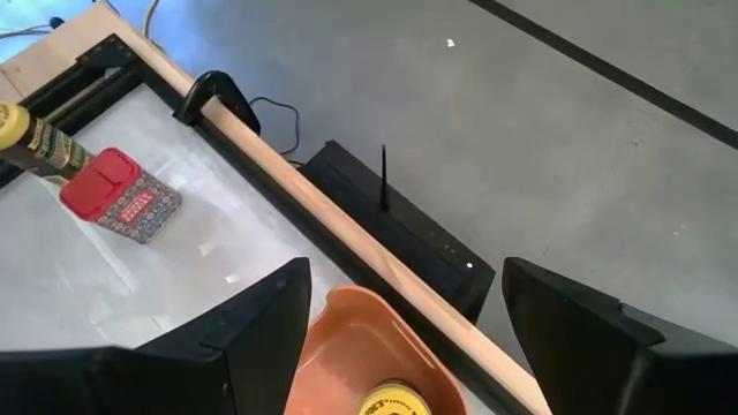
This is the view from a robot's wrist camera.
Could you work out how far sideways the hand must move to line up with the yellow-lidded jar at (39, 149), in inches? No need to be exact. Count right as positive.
-13
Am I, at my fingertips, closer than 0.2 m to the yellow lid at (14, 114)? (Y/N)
N
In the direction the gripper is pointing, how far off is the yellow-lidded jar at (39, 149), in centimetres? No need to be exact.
26
